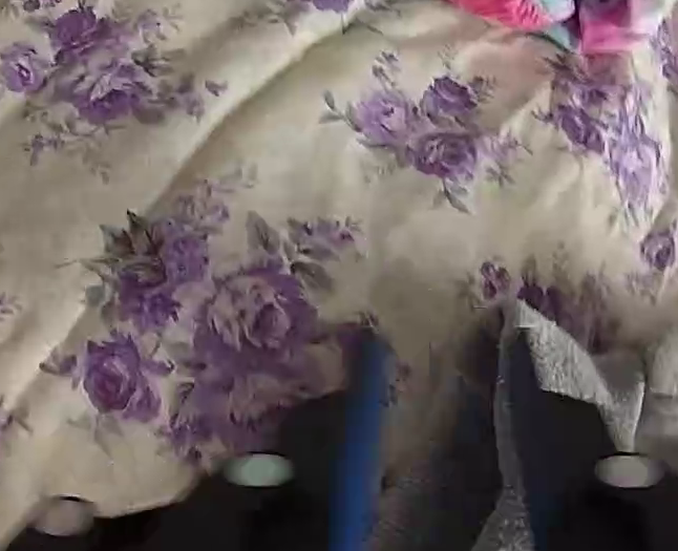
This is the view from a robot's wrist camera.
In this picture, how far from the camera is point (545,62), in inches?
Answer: 8.5 inches.
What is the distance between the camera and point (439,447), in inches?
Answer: 6.1 inches.
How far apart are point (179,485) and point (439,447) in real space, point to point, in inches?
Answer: 2.5 inches.
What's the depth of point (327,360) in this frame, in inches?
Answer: 6.1 inches.
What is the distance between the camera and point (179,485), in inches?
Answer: 5.3 inches.
